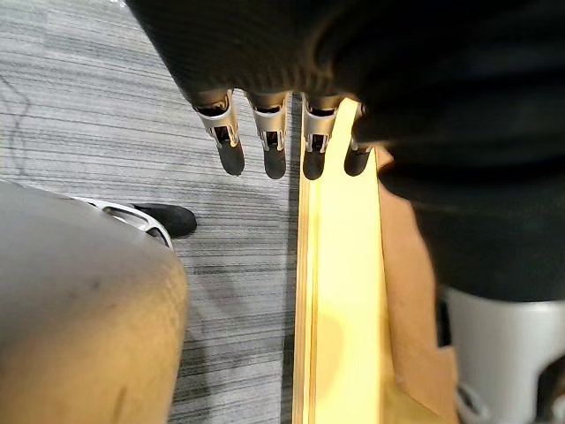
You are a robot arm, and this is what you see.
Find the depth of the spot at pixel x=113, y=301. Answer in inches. approximately 4.4 inches
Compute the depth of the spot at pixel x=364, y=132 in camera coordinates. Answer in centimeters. approximately 6.8 centimeters
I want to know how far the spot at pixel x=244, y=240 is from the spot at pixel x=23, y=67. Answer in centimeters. approximately 48.5 centimeters
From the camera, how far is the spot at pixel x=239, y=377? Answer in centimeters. approximately 55.7 centimeters
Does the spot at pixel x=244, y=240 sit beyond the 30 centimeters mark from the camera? yes
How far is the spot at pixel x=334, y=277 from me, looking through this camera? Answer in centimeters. approximately 44.2 centimeters
